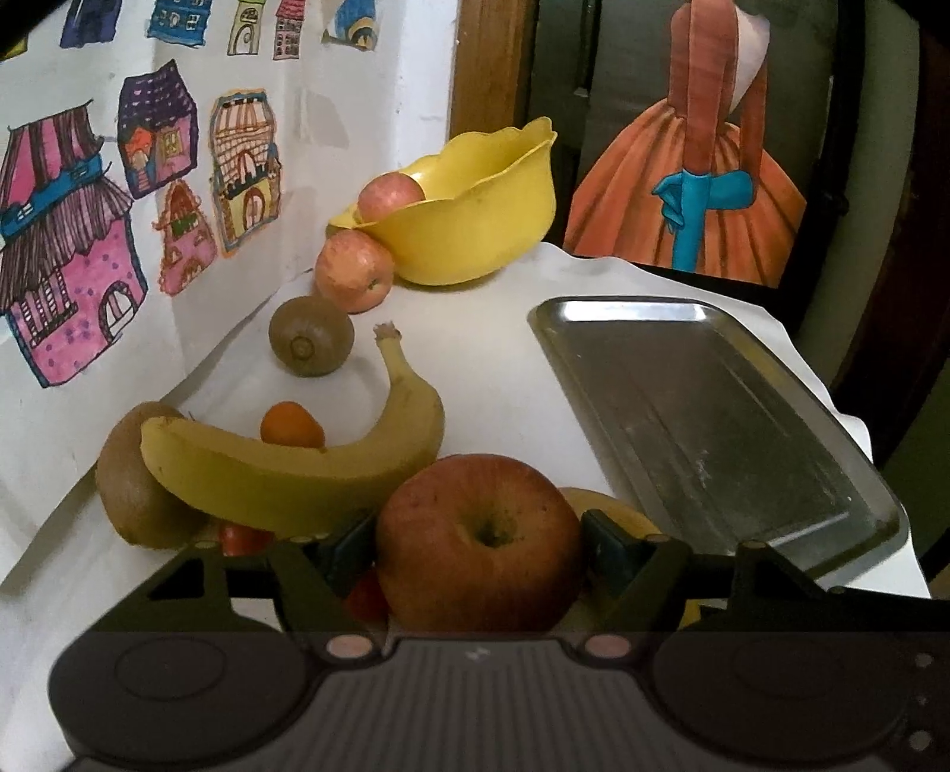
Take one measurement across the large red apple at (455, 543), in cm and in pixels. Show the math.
True span ≈ 6.1 cm
Endpoints: (376, 543), (580, 543)
Span in the image = 580 - 376 = 204 px
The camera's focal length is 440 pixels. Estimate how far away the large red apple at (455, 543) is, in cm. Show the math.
Distance = focal length · true span / span in the image = 440 · 6.1 / 204 = 13.2 cm
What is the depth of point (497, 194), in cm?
29.7
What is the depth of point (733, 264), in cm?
83.0
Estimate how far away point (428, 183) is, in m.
0.428
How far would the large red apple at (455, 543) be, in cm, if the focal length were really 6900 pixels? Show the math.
Distance = focal length · true span / span in the image = 6900 · 6.1 / 204 = 206.3 cm
